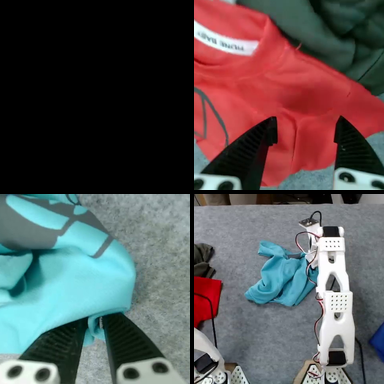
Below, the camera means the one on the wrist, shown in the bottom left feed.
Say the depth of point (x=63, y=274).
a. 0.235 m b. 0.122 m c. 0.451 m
b.
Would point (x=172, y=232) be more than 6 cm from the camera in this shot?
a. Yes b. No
a.
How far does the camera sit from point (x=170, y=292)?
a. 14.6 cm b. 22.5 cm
a.
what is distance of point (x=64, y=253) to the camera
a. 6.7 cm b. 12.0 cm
b.
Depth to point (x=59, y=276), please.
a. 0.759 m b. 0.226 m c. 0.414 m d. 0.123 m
d.
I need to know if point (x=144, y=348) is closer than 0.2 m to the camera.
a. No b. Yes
b.
